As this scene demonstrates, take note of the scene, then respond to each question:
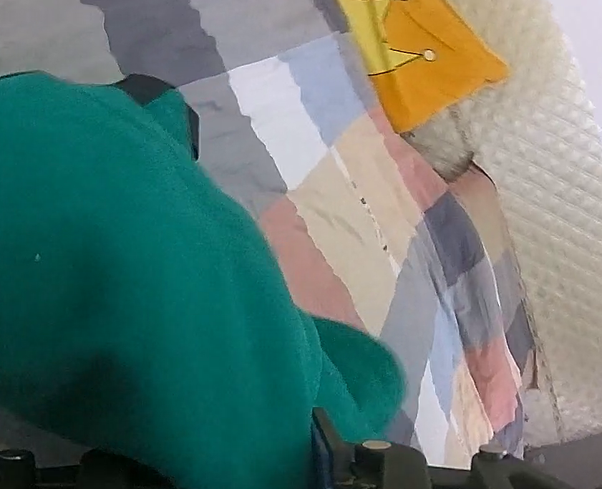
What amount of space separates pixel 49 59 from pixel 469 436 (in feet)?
3.467

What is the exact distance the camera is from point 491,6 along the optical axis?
3.898 feet

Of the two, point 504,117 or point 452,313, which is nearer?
point 452,313

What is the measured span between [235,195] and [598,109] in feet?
3.914

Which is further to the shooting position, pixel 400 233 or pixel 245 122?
pixel 400 233

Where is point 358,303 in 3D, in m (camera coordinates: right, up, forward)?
(0.073, -0.074, 0.683)

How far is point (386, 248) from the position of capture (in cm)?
85.4

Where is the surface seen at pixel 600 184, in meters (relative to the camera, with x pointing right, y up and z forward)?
(0.801, 0.175, 1.279)

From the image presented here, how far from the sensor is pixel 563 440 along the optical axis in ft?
5.201

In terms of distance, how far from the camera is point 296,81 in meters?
0.751

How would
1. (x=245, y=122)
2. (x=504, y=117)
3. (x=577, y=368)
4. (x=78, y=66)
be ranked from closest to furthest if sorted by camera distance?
1. (x=78, y=66)
2. (x=245, y=122)
3. (x=504, y=117)
4. (x=577, y=368)

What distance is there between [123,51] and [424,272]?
743 millimetres

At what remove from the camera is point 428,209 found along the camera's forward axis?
107.6 centimetres

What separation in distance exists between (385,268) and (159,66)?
0.480 m

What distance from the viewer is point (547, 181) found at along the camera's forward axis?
131.2 centimetres

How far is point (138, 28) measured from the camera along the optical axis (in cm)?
43.5

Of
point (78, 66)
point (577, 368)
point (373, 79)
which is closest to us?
point (78, 66)

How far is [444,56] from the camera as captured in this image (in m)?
1.146

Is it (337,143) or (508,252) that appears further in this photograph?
(508,252)

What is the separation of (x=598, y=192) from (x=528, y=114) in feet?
0.936

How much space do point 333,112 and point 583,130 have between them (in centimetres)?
79.6

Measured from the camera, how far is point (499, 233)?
4.300 ft

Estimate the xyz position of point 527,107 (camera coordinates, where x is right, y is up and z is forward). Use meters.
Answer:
(0.576, 0.354, 1.257)
